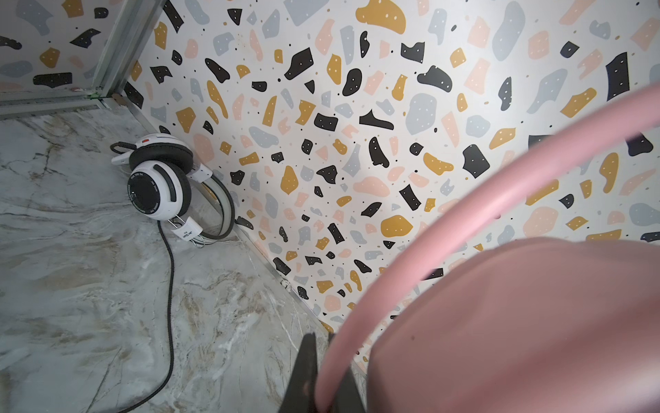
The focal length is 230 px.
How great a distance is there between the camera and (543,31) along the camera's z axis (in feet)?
1.056

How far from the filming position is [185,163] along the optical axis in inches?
17.12

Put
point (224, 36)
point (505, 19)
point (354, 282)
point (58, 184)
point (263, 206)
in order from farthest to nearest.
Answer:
point (354, 282) > point (263, 206) > point (224, 36) > point (58, 184) > point (505, 19)

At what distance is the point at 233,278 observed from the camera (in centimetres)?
51.4

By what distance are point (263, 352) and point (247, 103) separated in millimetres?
484

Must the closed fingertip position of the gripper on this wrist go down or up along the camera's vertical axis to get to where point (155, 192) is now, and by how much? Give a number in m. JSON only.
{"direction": "up", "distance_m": 0.089}

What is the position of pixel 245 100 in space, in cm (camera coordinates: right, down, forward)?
(-15.8, -21.4, 45.5)

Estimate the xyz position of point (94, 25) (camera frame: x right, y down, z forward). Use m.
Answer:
(-0.387, -0.301, 0.388)

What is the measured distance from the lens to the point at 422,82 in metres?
0.378

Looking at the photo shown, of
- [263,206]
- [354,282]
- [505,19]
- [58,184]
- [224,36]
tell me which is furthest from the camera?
[354,282]

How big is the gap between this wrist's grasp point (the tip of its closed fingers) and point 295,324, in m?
0.553

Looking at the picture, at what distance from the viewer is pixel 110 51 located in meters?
0.432

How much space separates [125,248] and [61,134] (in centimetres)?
20.1

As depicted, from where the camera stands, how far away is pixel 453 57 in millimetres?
355

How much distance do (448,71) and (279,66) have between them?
28.2cm

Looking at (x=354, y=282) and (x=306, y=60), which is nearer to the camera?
(x=306, y=60)

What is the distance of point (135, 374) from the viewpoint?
0.327m

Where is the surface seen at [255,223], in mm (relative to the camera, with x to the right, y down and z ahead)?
(-180, 15, 596)

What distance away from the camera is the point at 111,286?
1.137 ft

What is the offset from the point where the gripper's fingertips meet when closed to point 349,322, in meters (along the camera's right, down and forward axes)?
(0.006, -0.029, -0.043)

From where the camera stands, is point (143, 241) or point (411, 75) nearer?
point (411, 75)

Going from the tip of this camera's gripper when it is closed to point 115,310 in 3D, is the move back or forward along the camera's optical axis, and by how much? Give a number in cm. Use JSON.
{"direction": "forward", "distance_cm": 24.5}

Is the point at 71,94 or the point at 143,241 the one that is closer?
the point at 143,241

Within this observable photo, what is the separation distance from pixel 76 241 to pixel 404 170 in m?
0.543

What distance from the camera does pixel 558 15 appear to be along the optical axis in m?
0.312

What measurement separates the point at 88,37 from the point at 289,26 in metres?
0.349

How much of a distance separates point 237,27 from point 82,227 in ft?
1.273
